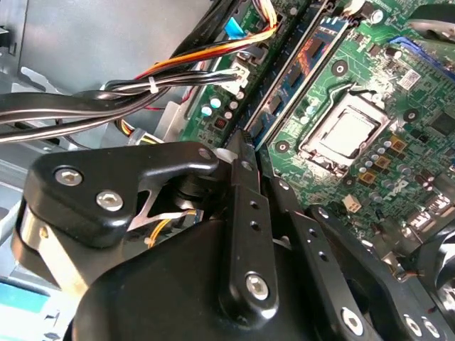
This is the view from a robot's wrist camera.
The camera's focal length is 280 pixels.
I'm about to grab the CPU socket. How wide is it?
Roughly 0.06 m.
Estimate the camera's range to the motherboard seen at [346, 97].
I'd estimate 0.21 m.
